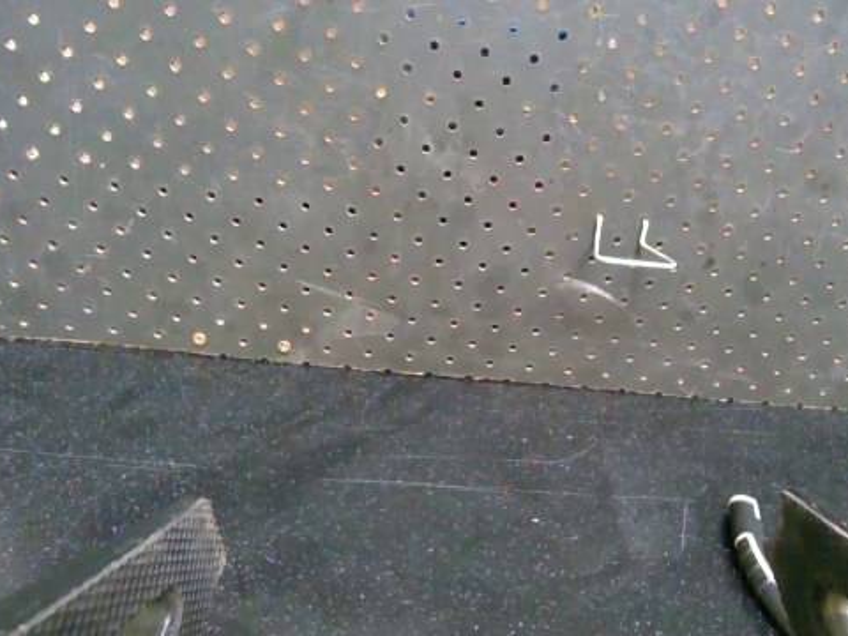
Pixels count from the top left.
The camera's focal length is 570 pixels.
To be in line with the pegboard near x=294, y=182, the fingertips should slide 12 centimetres left.
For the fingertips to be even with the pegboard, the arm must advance 24 centimetres.
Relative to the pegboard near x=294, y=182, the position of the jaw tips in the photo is lower.
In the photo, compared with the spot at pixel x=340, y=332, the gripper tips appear lower.
